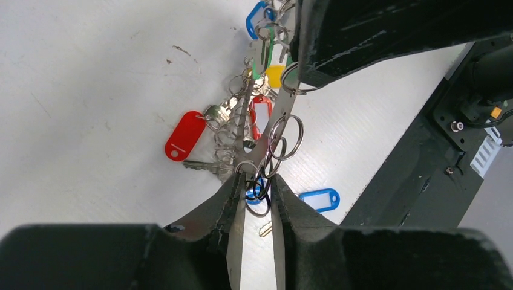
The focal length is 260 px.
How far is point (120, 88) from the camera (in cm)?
24.2
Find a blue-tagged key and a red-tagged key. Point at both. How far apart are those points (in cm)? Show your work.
Blue-tagged key: pixel (323, 199), depth ≈ 27.0 cm
Red-tagged key: pixel (189, 129), depth ≈ 24.8 cm
Gap across the image ≈ 14.9 cm
Depth gap = 27.0 - 24.8 = 2.2 cm
Distance = √(gap across the image² + depth gap²) = √(14.9² + 2.2²) = 15.1 cm
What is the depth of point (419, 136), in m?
0.298
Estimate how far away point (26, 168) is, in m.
0.222
